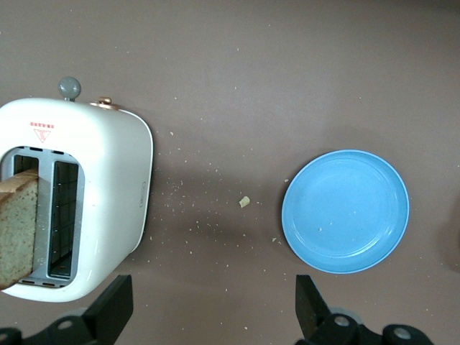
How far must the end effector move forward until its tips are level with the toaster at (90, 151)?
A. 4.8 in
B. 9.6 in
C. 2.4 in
A. 4.8 in

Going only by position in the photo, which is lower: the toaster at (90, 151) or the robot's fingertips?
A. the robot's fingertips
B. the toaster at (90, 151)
A. the robot's fingertips

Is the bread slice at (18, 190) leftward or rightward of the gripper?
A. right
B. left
B. left

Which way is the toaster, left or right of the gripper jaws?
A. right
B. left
B. left

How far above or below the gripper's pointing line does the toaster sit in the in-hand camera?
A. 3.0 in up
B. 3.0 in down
A. 3.0 in up

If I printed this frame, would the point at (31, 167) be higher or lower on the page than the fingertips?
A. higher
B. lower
A. higher

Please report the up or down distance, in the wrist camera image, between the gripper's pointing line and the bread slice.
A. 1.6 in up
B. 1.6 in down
A. 1.6 in up

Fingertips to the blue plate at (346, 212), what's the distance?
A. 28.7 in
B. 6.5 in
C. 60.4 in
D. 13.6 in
D. 13.6 in

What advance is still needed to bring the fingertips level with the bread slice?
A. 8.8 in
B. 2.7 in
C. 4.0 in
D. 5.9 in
C. 4.0 in

